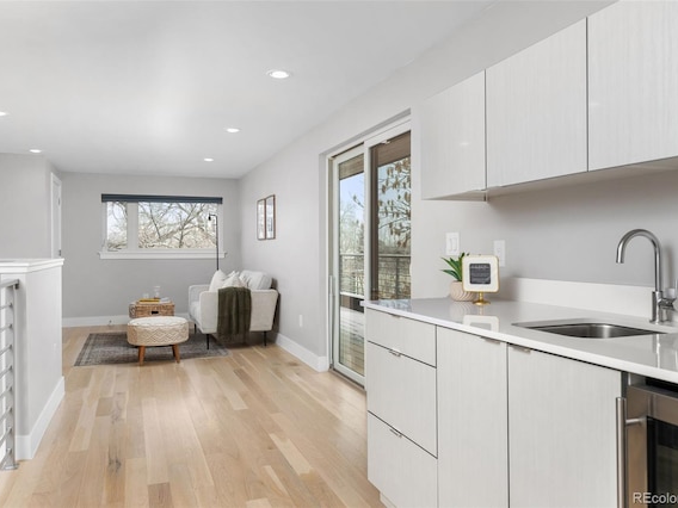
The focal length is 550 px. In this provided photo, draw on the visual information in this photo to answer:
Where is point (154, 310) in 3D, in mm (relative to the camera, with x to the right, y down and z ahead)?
(-2370, 728, 6962)

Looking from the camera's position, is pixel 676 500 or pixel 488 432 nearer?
pixel 676 500

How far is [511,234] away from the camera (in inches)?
101

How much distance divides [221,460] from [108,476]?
0.56 meters

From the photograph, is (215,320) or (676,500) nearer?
(676,500)

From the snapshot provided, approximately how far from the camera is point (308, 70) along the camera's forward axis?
357 cm

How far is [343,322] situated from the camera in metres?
4.85

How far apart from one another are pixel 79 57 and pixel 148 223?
17.8ft

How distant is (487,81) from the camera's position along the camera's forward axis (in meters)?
2.15

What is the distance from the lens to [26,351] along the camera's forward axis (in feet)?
9.98

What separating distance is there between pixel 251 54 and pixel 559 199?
198cm

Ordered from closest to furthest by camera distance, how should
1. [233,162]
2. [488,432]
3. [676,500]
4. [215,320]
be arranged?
1. [676,500]
2. [488,432]
3. [215,320]
4. [233,162]

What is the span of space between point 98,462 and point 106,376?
6.87 ft

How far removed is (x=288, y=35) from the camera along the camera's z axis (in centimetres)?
297

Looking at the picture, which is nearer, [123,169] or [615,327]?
[615,327]

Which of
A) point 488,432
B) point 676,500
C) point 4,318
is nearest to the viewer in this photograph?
point 676,500

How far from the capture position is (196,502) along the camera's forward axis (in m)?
2.41

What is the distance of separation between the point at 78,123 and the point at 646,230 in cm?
474

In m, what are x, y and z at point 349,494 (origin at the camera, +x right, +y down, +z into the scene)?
(0.05, 1.09, 2.48)

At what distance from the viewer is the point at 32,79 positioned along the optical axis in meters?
3.67

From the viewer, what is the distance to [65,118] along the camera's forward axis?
475 centimetres

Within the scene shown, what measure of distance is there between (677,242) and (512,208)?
2.75ft

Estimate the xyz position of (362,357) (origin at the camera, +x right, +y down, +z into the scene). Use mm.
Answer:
(189, 841, 4446)
